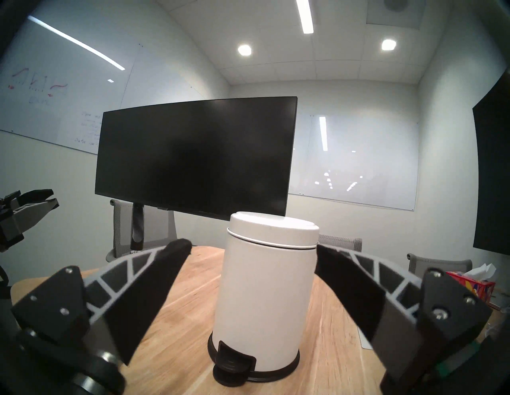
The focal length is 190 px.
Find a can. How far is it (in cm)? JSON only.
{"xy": [265, 297], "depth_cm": 27.9}
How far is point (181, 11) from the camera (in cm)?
192.1
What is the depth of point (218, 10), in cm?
188.6
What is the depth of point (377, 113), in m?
2.524
